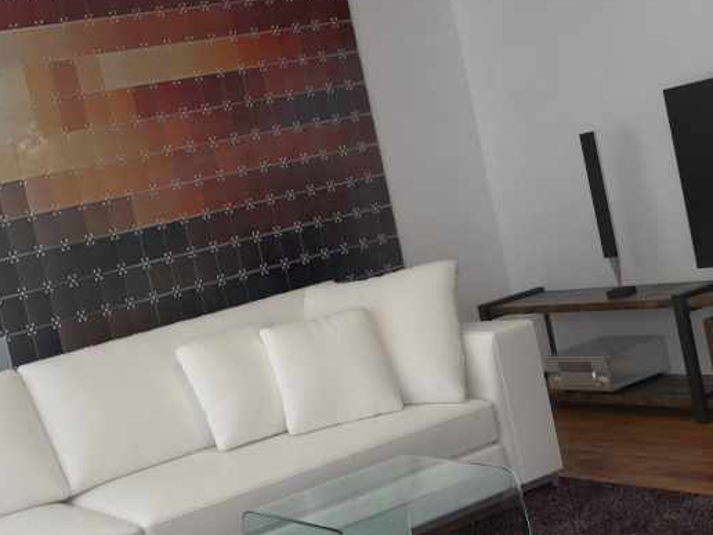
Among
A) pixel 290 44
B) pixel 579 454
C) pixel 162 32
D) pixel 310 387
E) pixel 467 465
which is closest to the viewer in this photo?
pixel 467 465

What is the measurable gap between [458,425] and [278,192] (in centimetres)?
171

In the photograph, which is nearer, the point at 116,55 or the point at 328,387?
the point at 328,387

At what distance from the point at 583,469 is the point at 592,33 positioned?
1.91m

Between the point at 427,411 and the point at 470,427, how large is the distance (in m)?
0.15

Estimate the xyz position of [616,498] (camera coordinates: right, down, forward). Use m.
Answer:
(0.83, 0.74, 3.98)

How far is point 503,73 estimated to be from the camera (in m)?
5.77

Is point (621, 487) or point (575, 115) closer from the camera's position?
point (621, 487)

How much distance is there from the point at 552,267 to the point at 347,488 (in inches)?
103

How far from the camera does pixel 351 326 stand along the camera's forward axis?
4155mm

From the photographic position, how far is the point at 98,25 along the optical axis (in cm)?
492

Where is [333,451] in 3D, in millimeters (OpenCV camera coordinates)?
(-71, 567, 3773)

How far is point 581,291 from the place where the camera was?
5.59 m

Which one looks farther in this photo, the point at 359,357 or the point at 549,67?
the point at 549,67

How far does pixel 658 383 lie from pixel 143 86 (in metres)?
2.47

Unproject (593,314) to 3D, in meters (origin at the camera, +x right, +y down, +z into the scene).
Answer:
(1.07, 0.21, 5.64)

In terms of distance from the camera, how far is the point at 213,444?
412 cm

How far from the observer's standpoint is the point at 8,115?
15.4 ft

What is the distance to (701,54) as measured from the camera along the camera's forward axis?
16.0ft

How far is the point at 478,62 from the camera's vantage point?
589 cm

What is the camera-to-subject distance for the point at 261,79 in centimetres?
533

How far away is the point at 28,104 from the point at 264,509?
215cm

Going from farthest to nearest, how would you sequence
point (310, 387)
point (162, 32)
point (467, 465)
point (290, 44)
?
point (290, 44), point (162, 32), point (310, 387), point (467, 465)
